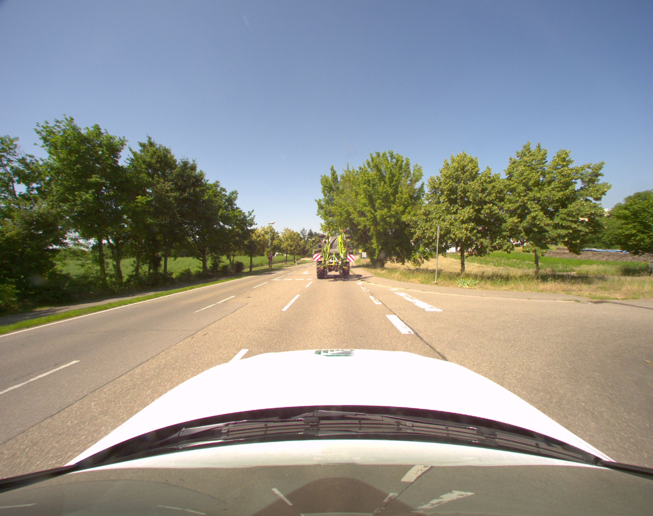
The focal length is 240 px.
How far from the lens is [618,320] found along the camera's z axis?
19.2 ft

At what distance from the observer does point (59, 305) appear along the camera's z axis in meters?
11.3

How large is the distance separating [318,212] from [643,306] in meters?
28.6

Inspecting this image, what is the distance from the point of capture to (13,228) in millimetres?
10351

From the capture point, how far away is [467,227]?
612 inches

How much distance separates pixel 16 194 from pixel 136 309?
36.8ft

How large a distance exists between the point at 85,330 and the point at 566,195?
21466mm

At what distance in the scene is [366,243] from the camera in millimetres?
28010

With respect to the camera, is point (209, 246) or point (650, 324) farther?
point (209, 246)

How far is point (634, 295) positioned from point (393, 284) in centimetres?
899

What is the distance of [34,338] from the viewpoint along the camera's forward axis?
4.98 metres

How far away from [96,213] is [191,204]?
5.70 metres

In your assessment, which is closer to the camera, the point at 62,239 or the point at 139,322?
the point at 139,322

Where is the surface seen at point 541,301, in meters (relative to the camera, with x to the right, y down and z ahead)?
(7.39, 1.55, 8.61)

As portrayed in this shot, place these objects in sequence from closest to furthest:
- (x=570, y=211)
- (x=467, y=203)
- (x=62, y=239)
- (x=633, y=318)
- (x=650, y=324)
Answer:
(x=650, y=324), (x=633, y=318), (x=62, y=239), (x=570, y=211), (x=467, y=203)

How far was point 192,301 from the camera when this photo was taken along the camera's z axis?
9.00 meters

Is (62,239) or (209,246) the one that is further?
(209,246)

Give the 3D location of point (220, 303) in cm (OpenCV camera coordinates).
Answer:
(-374, 158, 827)

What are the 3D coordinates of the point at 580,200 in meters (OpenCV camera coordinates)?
(14.51, -3.21, 14.21)

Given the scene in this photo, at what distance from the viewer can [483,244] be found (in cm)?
1618

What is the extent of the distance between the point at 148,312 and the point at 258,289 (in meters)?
4.92

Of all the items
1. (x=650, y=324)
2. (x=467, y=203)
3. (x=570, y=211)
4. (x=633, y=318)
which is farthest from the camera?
(x=467, y=203)

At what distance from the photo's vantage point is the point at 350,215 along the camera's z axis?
26.6 metres
